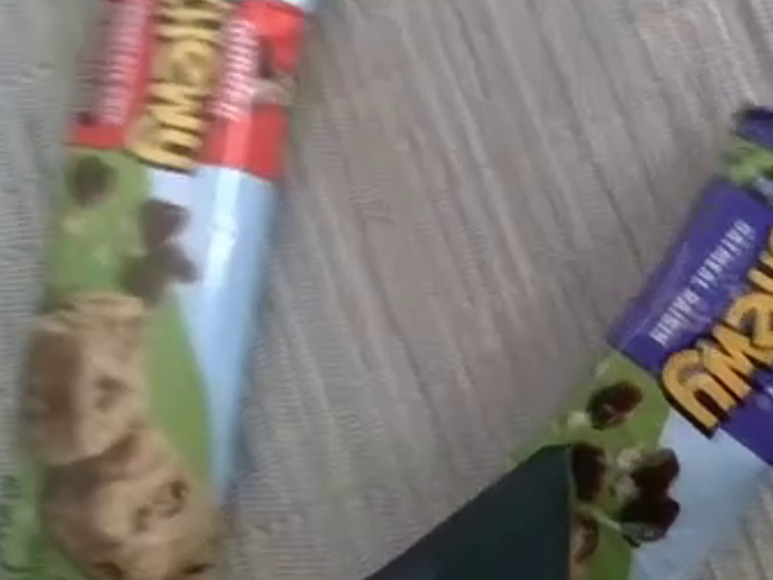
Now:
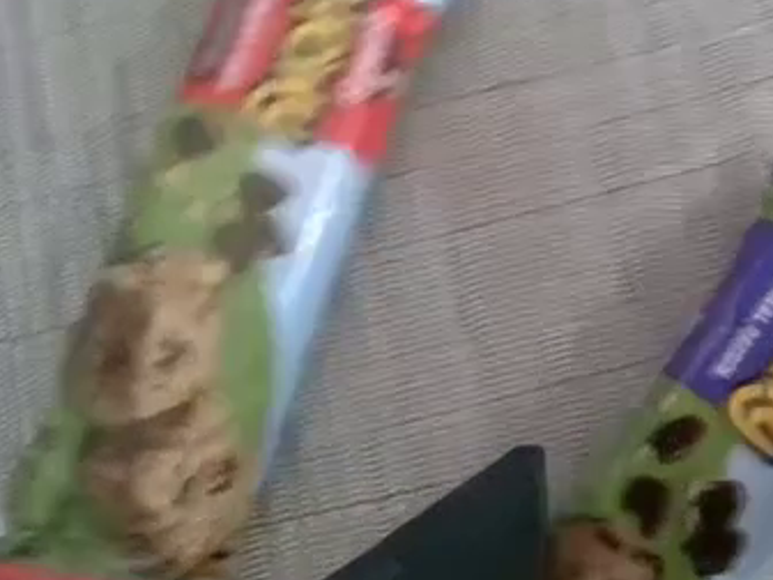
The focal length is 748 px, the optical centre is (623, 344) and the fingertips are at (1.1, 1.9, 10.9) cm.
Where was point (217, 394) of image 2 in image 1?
[153, 423]
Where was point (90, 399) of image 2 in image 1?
[42, 445]
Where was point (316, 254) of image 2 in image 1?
[227, 275]
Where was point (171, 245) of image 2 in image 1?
[86, 289]
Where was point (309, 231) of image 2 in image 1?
[215, 254]
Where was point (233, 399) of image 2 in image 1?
[168, 425]
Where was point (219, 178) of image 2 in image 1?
[118, 217]
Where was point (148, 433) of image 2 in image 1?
[98, 469]
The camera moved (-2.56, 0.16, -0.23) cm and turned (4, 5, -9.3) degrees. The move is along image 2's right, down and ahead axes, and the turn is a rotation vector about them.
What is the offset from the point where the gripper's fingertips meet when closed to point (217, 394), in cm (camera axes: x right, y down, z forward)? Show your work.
Same point in image 1: (153, 423)
Lens distortion: small
Without the rotation = (153, 423) rotated by (-4, -5, 9.3) degrees = (41, 394)
Shift in x = 41 - 217 = -176 px
Pixels from centre = 41 - 623 = -582 px
Depth = (focal length * move right - pixels from centre * move ahead) / shift = (748 * (-2.56) - (-582) * (-0.23)) / (-176) = (-1914.88 - 133.86) / (-176) = -2048.74 / (-176) = 11.6 cm
Right of the camera = (x - centre x) * depth / focal length = (217 - 623) * 11.6 / 748 = -6.3 cm
Down from the camera = (y - centre y) * depth / focal length = (394 - 344) * 11.6 / 748 = 0.8 cm
From the fingertips = (right, down, depth) - fingertips = (-6.3, 0.8, 11.6) - (1.1, 1.9, 10.9) = (-7.4, -1.1, 0.7) cm
If I closed now, would that point be between the fingertips? no
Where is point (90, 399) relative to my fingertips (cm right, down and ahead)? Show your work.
Same point in image 1: (42, 445)
Lens distortion: small
Without the rotation = (42, 445) rotated by (-4, -5, 9.3) degrees = (-90, 399)
Shift in x = -90 - 90 = -180 px
Pixels from centre = -90 - 623 = -713 px
Depth = (focal length * move right - pixels from centre * move ahead) / shift = (748 * (-2.56) - (-713) * (-0.23)) / (-180) = (-1914.88 - 163.99) / (-180) = -2078.87 / (-180) = 11.5 cm
Right of the camera = (x - centre x) * depth / focal length = (90 - 623) * 11.5 / 748 = -8.2 cm
Down from the camera = (y - centre y) * depth / focal length = (399 - 344) * 11.5 / 748 = 0.8 cm
From the fingertips = (right, down, depth) - fingertips = (-8.2, 0.8, 11.5) - (1.1, 1.9, 10.9) = (-9.3, -1.1, 0.6) cm
If I closed now, would that point be between the fingertips? no
